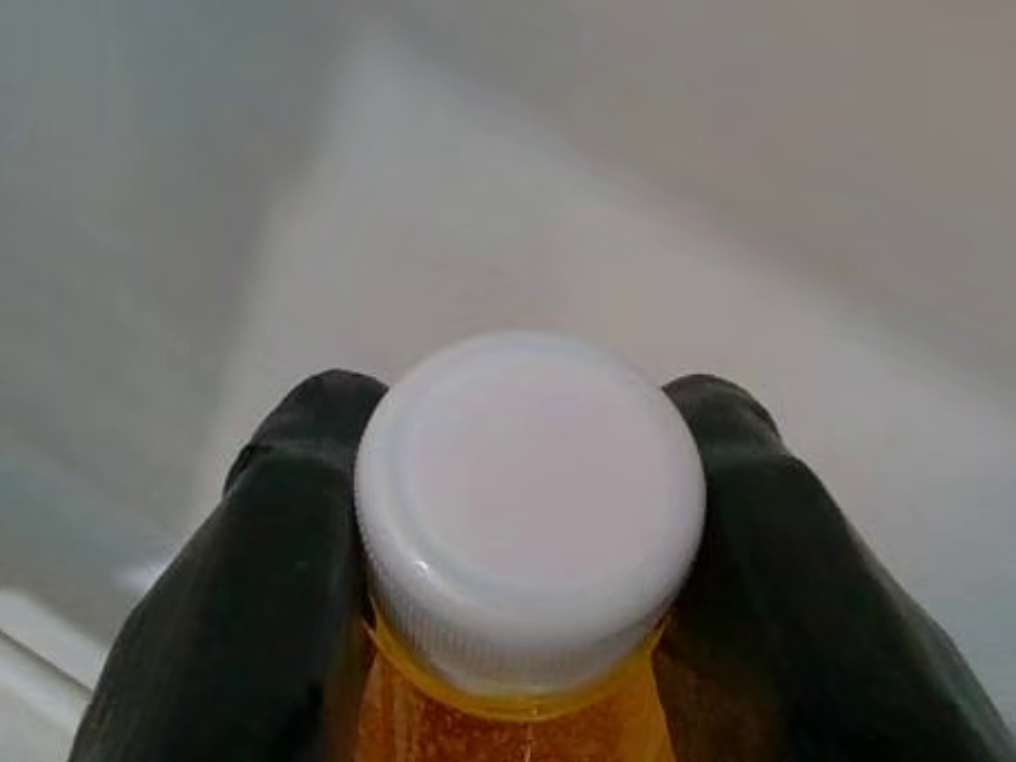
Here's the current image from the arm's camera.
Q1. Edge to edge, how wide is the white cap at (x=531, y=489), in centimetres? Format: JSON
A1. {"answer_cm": 2.7}

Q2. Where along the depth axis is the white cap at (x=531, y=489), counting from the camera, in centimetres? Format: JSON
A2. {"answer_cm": 6.9}

